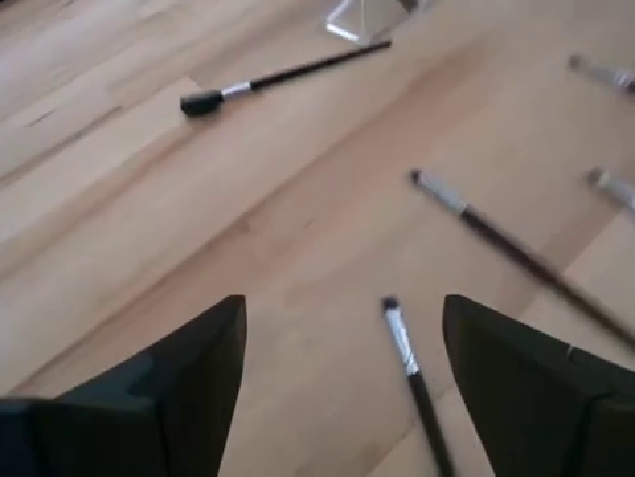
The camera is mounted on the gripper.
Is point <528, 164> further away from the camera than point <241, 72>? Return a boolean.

False

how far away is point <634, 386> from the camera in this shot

Around 6.3 cm

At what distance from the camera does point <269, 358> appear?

Around 20.0 cm

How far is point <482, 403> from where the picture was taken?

Around 8.8 cm

